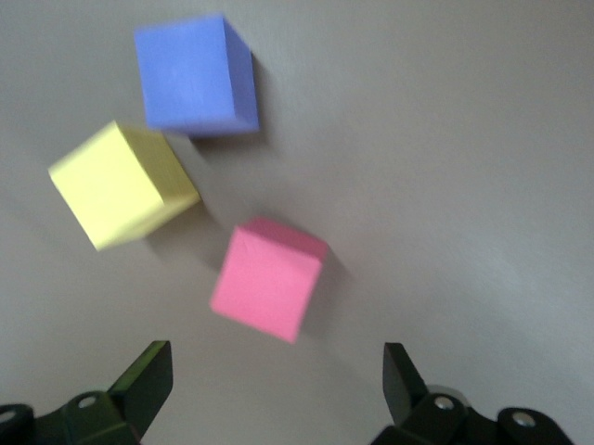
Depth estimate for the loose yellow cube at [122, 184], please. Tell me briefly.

Somewhere near 23.6 cm.

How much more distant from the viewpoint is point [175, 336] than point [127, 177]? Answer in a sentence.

It's 8.0 cm farther away.

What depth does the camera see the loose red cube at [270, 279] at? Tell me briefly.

Roughly 23.4 cm.

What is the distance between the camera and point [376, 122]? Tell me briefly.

Around 26.9 cm.

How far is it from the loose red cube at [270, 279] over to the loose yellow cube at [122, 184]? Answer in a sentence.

That's roughly 11.6 cm.

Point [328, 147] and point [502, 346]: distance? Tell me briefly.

Roughly 20.8 cm in a straight line.

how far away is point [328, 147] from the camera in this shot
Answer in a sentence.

That's 27.6 cm.

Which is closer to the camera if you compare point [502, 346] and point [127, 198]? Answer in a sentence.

Pretty sure it's point [127, 198].

